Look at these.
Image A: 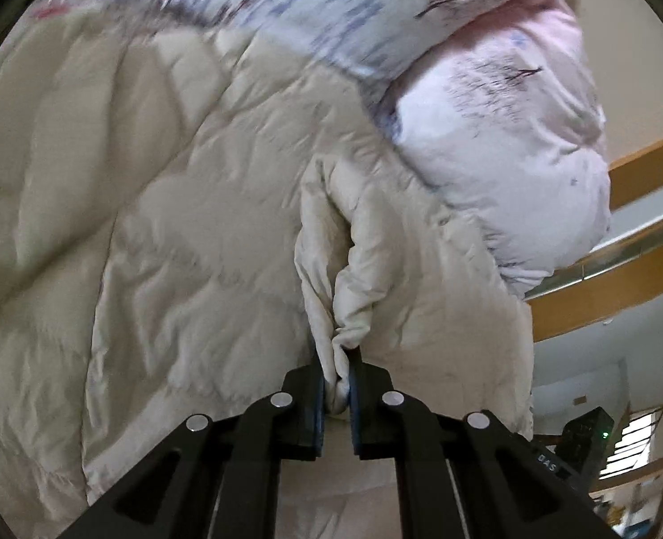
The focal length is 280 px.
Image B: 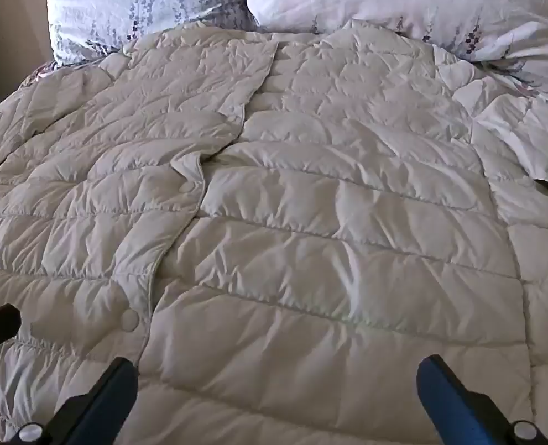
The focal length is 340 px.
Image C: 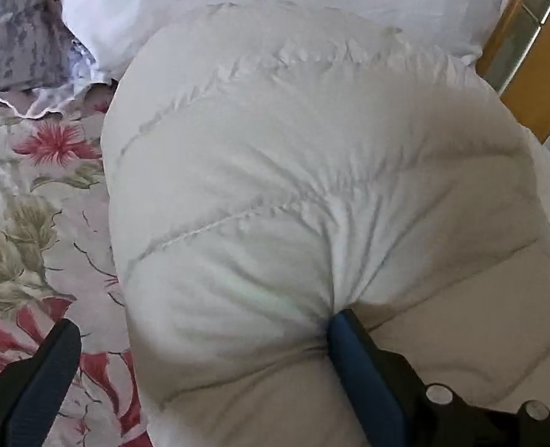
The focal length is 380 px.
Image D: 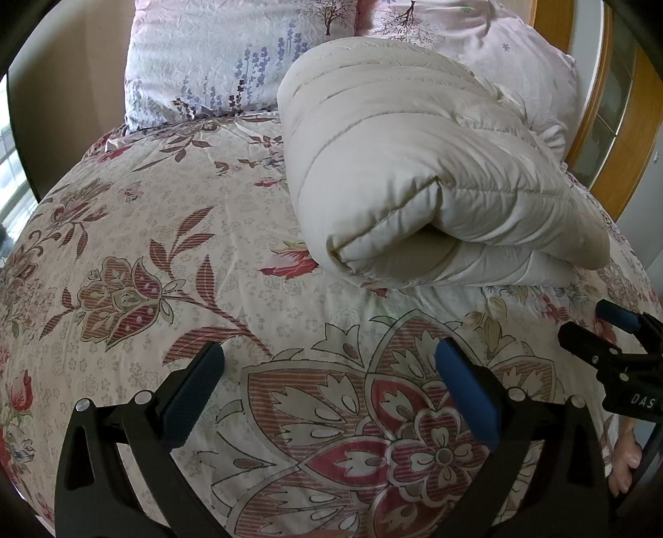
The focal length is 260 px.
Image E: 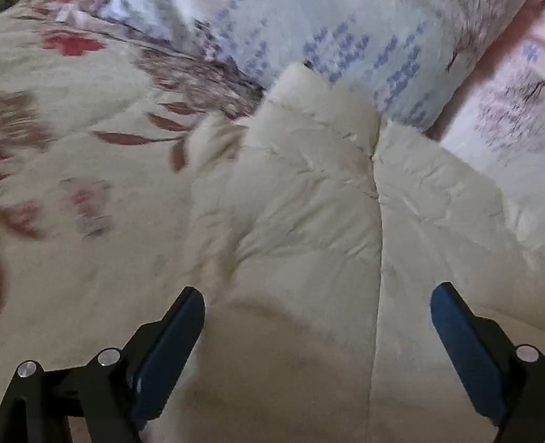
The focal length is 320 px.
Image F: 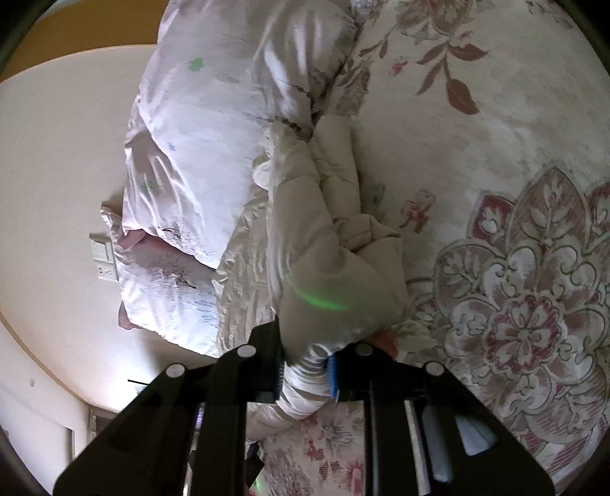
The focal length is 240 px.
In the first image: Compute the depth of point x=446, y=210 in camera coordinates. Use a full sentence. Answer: From the look of it, point x=446, y=210 is 0.30 m from the camera.
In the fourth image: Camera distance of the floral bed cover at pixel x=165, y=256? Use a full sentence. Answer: The distance between the lens and the floral bed cover at pixel x=165, y=256 is 0.15 m.
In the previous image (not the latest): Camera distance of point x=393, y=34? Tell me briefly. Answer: The depth of point x=393, y=34 is 0.25 m.
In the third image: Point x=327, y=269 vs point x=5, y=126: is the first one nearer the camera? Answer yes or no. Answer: yes
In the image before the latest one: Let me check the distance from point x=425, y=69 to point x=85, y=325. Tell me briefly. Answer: The 3D distance between point x=425, y=69 and point x=85, y=325 comes to 0.34 m.
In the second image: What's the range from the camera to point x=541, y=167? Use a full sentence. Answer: The estimated depth of point x=541, y=167 from the camera is 0.20 m.
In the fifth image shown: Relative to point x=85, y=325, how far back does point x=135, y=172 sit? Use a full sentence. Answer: Behind point x=85, y=325, at a greater camera distance, sits point x=135, y=172, by 0.06 m.
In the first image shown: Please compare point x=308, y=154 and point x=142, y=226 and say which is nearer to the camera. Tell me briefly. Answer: Depth-wise, of point x=308, y=154 and point x=142, y=226, the nearer is point x=142, y=226.
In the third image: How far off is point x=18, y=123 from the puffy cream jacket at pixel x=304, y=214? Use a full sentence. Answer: A straight line from the puffy cream jacket at pixel x=304, y=214 to point x=18, y=123 would be 0.21 m long.
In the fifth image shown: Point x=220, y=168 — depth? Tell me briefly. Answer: The range from the camera to point x=220, y=168 is 0.19 m.
